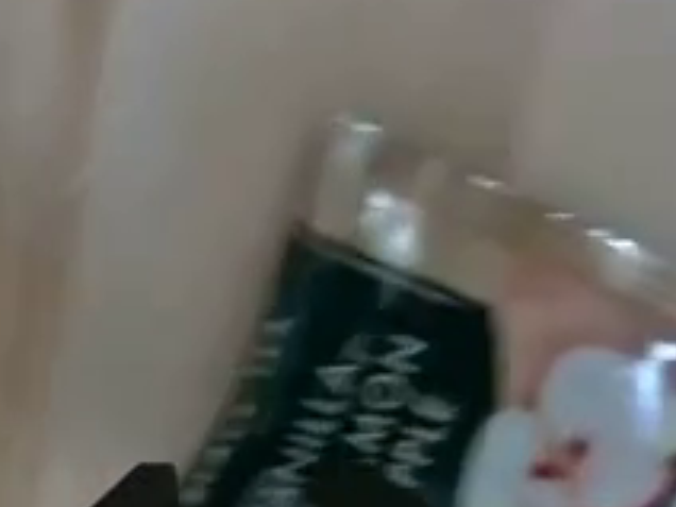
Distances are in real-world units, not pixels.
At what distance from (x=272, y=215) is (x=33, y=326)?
28 mm

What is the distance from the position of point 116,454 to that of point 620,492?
0.06m

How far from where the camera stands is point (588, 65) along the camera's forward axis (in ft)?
0.37

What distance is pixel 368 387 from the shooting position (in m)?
0.11

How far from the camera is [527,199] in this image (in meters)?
0.11

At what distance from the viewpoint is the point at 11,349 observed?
10.8cm

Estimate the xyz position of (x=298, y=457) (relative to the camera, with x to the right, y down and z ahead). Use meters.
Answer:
(-0.005, 0.023, 0.114)

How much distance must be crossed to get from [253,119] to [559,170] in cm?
3.3

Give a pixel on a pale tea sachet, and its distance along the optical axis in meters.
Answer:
(534, 467), 0.121 meters

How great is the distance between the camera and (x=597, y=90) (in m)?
0.11

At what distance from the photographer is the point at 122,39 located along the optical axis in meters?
0.10

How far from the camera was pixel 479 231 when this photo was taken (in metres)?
0.11

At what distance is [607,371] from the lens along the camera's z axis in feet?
0.40

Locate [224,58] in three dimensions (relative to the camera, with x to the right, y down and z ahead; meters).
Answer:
(-0.012, -0.019, 0.105)

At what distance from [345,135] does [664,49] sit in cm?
3.3
